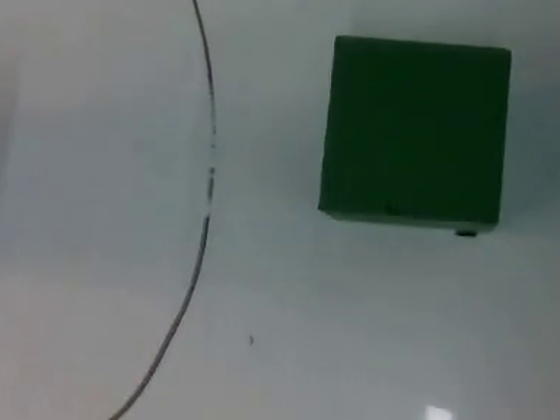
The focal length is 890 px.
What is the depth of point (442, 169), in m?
0.242
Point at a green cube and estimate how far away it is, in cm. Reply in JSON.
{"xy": [417, 108], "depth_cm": 24.5}
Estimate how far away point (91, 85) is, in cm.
30.5
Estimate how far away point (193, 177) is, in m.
0.298
